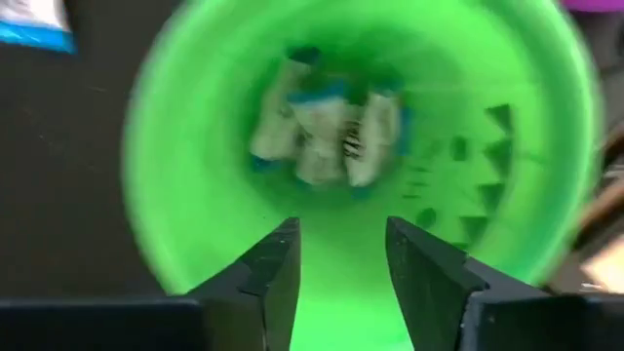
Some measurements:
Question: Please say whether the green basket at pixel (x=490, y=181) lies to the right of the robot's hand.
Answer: yes

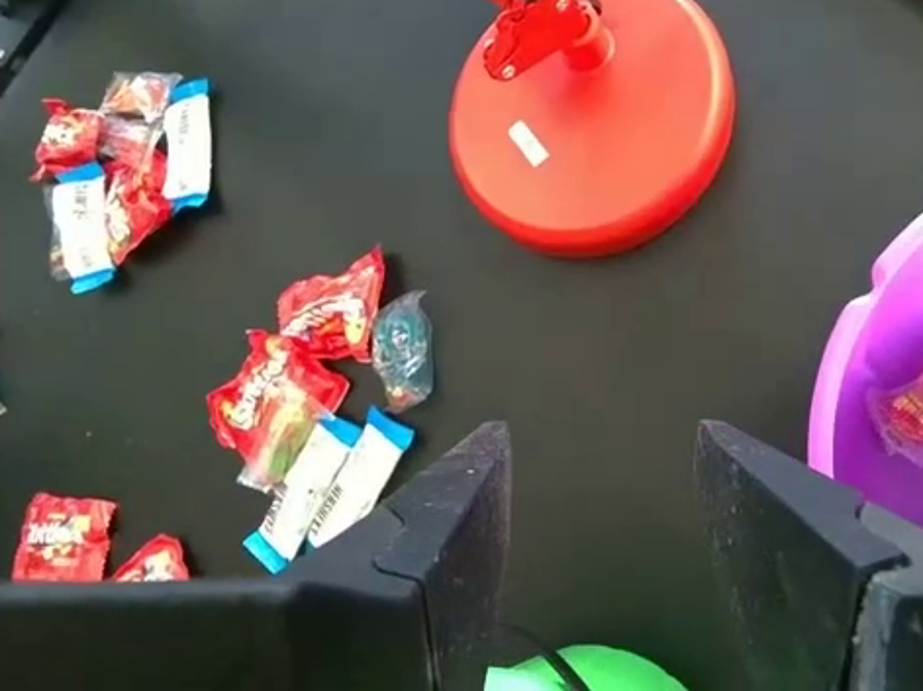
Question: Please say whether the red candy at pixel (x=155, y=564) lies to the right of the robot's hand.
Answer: no

